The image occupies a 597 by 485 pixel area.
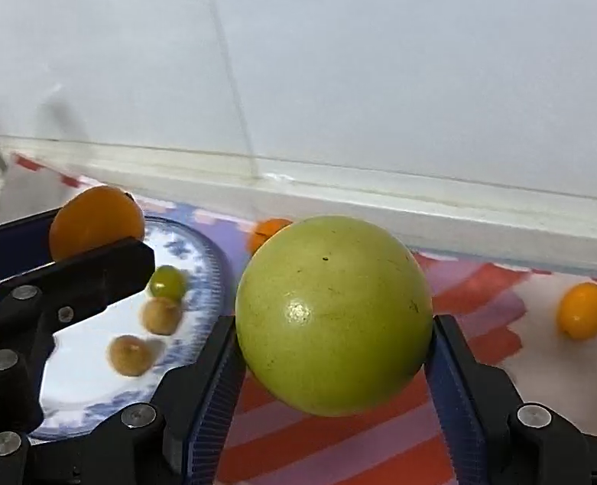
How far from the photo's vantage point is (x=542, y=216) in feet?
0.902

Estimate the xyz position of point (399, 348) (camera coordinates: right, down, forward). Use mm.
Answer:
(22, 24, 101)

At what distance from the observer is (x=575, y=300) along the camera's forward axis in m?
0.246

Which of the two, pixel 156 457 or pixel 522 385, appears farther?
pixel 522 385

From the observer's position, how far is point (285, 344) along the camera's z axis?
101 millimetres

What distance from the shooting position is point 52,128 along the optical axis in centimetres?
46.6

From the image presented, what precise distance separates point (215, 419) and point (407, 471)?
0.566 feet

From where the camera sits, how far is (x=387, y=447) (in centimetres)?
23.6

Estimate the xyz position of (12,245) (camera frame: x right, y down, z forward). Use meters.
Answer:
(-0.100, 0.003, 0.143)

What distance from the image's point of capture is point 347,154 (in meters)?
0.320

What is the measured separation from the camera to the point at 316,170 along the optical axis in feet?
1.122

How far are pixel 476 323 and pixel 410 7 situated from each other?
0.195 m

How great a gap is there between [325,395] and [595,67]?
220 mm

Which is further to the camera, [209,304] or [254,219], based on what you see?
[254,219]

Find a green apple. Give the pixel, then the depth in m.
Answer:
(335, 314), 0.098 m

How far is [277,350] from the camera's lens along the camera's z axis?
102 millimetres

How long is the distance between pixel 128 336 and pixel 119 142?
0.693 ft

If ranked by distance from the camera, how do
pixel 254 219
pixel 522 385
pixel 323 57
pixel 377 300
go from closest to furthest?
1. pixel 377 300
2. pixel 522 385
3. pixel 323 57
4. pixel 254 219
